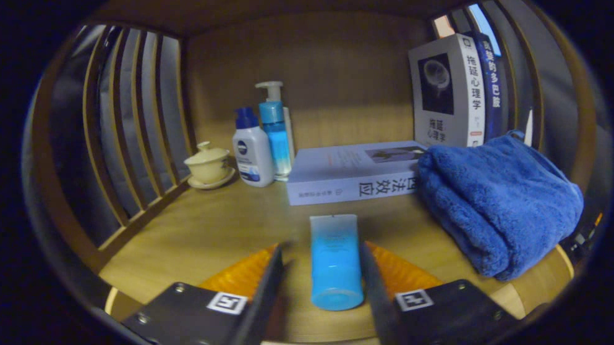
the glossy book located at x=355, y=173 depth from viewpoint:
0.244 metres
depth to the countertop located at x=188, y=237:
0.195 metres
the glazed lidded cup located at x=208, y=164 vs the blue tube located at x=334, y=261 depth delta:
0.182 metres
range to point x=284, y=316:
0.101 metres
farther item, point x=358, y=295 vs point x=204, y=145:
Point x=204, y=145
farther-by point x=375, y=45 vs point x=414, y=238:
0.143 metres
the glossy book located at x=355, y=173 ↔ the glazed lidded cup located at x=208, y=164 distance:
0.225 metres
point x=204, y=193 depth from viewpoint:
0.311 metres
